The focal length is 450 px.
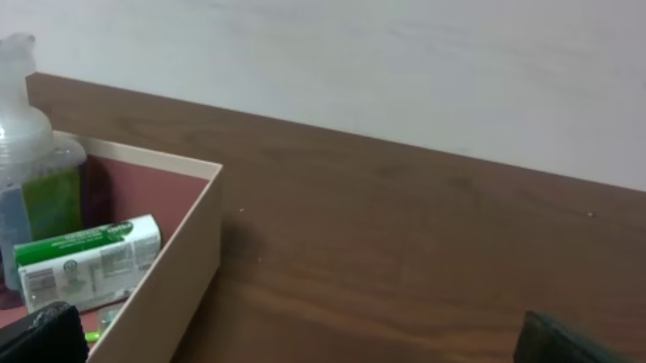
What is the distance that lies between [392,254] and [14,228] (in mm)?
290

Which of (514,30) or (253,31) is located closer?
(514,30)

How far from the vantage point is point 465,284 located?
389 mm

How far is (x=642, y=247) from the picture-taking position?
1.582 ft

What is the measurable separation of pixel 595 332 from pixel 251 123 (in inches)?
17.11

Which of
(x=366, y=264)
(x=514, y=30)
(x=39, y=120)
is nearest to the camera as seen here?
(x=39, y=120)

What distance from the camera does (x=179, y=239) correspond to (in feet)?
0.806

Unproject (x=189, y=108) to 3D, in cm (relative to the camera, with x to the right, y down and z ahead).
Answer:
(-18.5, -10.1, 61.3)

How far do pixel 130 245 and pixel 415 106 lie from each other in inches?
16.05

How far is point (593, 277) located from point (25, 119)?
469 mm

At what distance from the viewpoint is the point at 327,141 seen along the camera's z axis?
1.935 feet

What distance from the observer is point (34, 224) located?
0.267 metres

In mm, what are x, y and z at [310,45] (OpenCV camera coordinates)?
(-17, -170, 566)

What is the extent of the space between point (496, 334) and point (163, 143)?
39.5 centimetres

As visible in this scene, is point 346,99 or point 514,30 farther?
point 346,99

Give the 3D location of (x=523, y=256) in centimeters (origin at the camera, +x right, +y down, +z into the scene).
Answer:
(18.8, 7.0, 43.7)

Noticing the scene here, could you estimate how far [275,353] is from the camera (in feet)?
0.976

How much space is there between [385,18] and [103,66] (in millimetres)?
402

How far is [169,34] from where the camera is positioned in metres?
0.591

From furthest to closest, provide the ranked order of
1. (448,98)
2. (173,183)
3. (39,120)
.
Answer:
1. (448,98)
2. (173,183)
3. (39,120)

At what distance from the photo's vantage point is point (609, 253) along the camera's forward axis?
0.462 m

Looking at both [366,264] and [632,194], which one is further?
[632,194]

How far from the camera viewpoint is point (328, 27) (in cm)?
55.1
